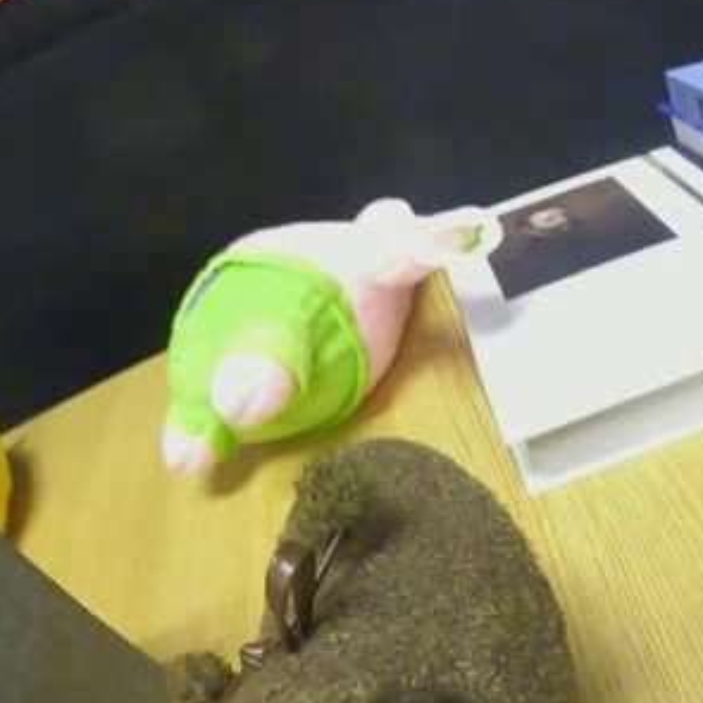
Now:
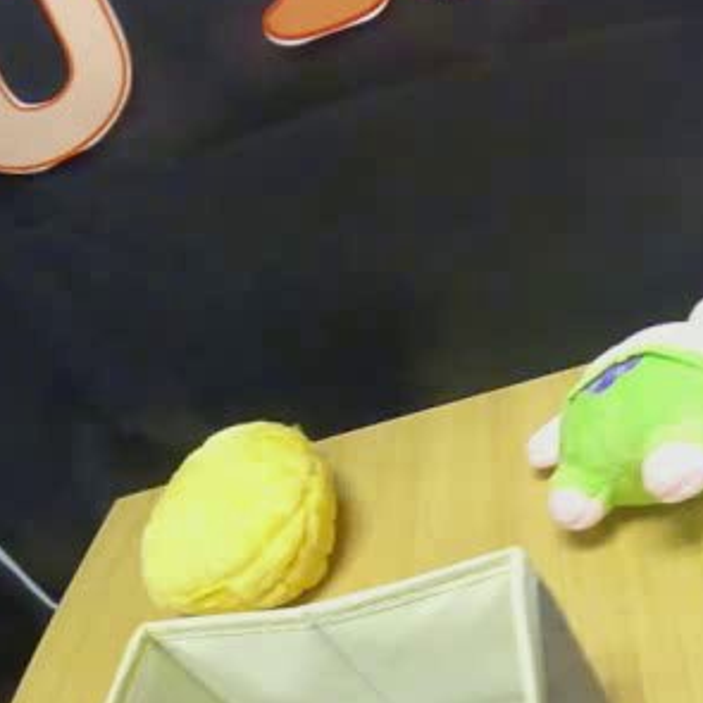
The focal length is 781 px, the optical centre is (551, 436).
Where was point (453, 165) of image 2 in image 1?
[116, 114]
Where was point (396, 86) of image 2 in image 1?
[56, 47]
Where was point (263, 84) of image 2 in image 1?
out of view
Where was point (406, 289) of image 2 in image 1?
[92, 250]
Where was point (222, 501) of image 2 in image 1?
out of view
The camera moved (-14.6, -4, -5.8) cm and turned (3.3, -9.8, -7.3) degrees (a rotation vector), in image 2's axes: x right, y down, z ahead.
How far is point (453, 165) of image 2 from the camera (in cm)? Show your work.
Match in image 1: (116, 114)
Lens distortion: too large to triangulate
Depth by eye ≈ 67.4 cm
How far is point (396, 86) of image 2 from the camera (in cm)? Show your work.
Match in image 1: (56, 47)
Lens distortion: too large to triangulate
Depth by eye ≈ 62.5 cm
